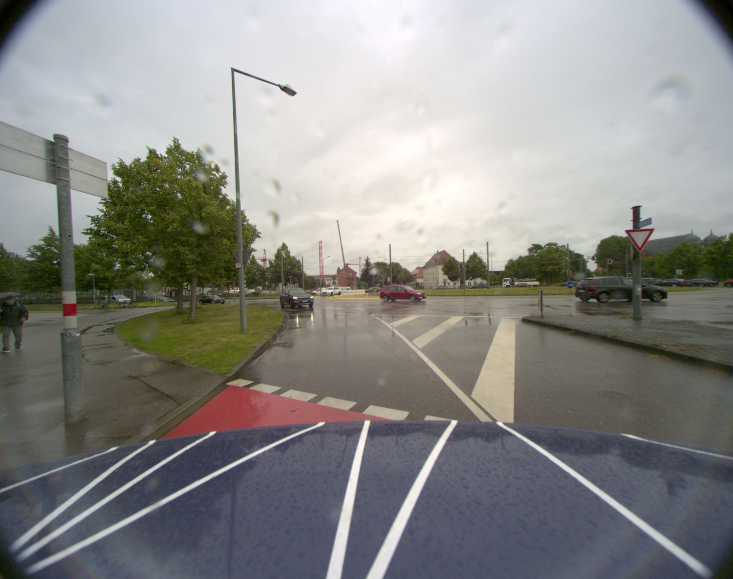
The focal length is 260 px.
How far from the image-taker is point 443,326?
32.9 ft

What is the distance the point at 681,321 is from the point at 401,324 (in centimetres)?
1017

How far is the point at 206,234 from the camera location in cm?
1282

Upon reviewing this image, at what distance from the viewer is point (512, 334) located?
26.1ft

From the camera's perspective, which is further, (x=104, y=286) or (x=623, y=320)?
(x=104, y=286)

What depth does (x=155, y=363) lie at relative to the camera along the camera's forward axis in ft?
20.6

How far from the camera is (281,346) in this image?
7911mm

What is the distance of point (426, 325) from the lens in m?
10.4

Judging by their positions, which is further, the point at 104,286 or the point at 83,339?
the point at 104,286

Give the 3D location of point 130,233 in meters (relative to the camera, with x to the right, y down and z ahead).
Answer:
(-11.04, -2.71, 11.96)

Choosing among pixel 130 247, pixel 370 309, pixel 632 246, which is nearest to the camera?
pixel 632 246

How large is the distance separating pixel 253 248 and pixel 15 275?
63.8 m

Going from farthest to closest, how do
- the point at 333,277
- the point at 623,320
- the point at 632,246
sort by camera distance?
the point at 333,277
the point at 623,320
the point at 632,246

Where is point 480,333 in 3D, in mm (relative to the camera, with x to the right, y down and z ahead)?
(3669, 1354, 8415)

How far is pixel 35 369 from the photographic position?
6114mm

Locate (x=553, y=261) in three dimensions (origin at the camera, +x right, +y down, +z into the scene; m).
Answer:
(50.98, -8.39, 70.59)

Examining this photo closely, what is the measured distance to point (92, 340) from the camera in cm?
986

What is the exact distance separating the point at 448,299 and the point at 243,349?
20324mm

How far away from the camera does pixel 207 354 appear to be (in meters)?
6.87

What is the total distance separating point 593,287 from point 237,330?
1986cm

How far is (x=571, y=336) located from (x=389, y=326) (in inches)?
236

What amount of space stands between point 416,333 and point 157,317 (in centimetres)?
1962

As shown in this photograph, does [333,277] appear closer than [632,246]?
No
